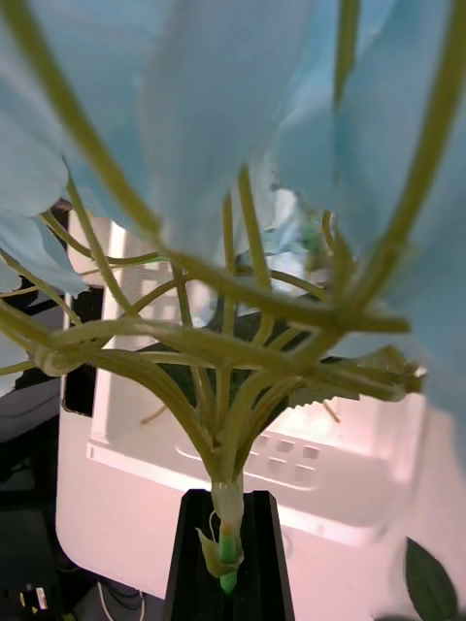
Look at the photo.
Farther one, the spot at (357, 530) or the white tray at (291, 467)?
white tray at (291, 467)
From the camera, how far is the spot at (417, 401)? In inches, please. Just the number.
12.6
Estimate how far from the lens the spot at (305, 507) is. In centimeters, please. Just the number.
28.3
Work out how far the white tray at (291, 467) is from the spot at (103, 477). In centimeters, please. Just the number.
27.4
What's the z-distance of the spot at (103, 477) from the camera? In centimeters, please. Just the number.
48.6
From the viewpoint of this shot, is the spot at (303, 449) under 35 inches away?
Yes.
